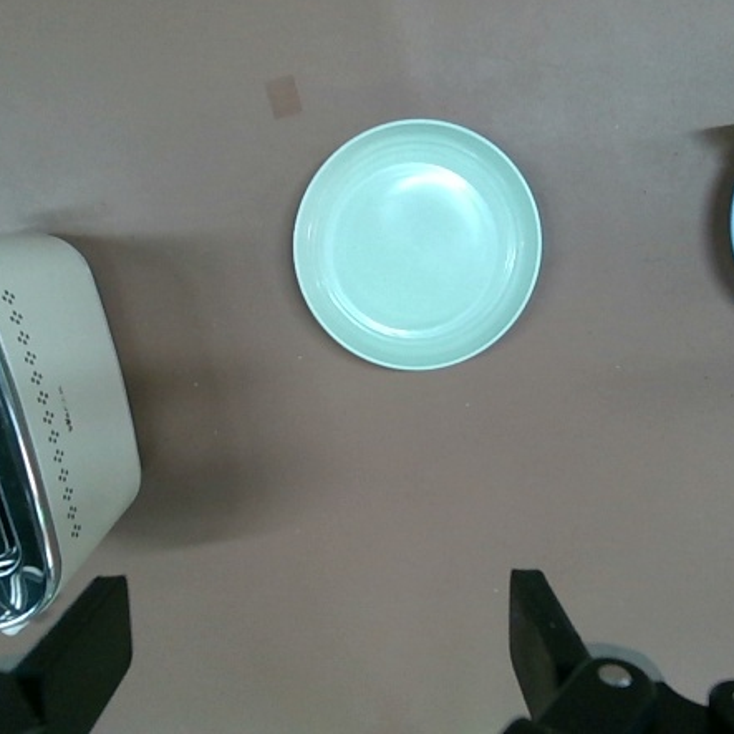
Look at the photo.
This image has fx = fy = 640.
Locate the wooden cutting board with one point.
There isn't a wooden cutting board in this view.

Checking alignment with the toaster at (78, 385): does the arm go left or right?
That's left.

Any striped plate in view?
No.

